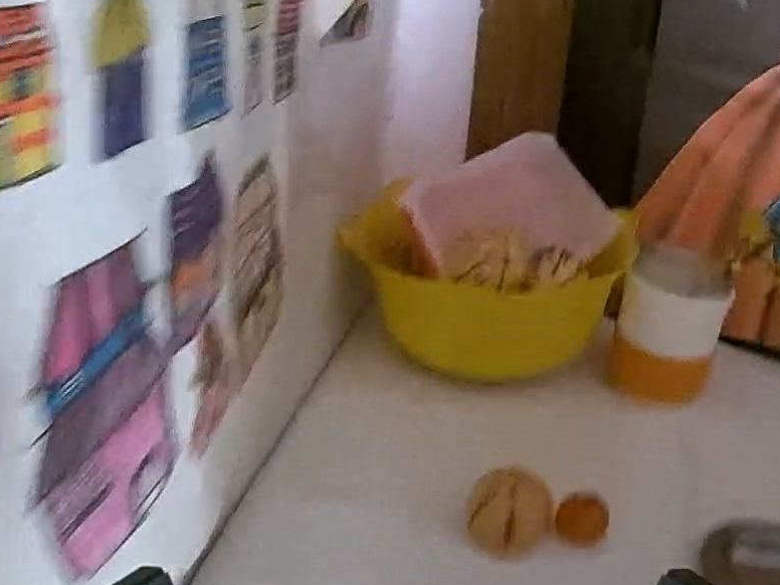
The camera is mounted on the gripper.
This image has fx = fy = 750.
Q1. How long is the orange-and-white cup physically (centimeters)?
A1. Around 11.4 centimeters

Q2. Tell me how far into the scene the orange-and-white cup sits, measured from the camera. Use centimeters.
A2. Around 48.8 centimeters

Q3. What distance separates the yellow bowl at [471, 334] from the orange-and-white cup at [678, 293] (centimeters)?
A3. Around 14.7 centimeters

